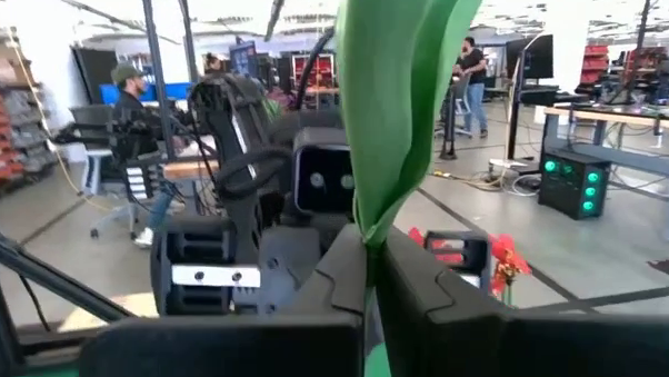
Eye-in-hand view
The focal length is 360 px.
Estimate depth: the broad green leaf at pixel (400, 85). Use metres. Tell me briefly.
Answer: The broad green leaf at pixel (400, 85) has a depth from the camera of 0.082 metres.
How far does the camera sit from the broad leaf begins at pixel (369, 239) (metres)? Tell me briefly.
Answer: The broad leaf begins at pixel (369, 239) has a depth from the camera of 0.090 metres.
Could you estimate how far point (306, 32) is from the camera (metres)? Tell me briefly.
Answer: Point (306, 32) appears at a camera distance of 4.638 metres.
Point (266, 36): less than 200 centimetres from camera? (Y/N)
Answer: N
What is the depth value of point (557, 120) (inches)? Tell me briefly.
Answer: Looking through the camera, point (557, 120) is about 126.7 inches away.
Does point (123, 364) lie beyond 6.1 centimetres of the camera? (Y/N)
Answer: N
